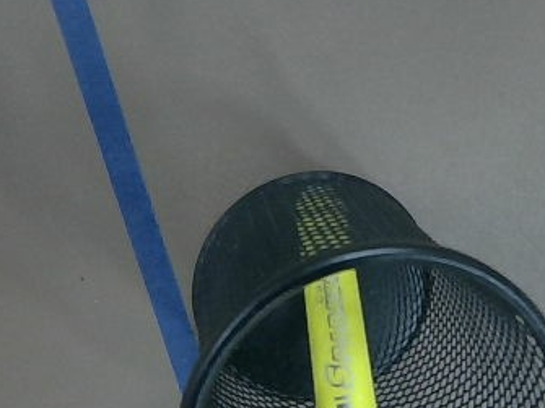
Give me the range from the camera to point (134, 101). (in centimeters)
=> About 24.0 cm from the camera.
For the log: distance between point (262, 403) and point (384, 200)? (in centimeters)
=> About 7.9 cm.
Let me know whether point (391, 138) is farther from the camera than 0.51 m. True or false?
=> False
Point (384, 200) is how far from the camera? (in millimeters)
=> Roughly 248 mm.
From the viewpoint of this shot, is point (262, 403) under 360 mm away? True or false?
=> True
